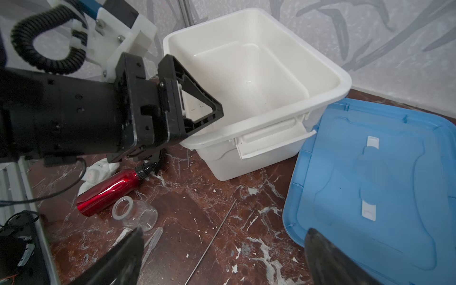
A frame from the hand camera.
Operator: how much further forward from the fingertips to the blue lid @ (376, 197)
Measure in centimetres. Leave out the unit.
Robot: 14.1
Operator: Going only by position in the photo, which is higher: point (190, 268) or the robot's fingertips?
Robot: The robot's fingertips
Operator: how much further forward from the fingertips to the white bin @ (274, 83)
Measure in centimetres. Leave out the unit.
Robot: 33.1
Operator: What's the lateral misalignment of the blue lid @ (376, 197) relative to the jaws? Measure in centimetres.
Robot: 26.6 right
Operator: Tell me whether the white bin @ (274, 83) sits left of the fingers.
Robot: No
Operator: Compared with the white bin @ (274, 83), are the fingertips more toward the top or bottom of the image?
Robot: Bottom
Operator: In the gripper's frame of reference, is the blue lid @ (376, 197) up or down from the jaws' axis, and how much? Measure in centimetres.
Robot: 11.2 down
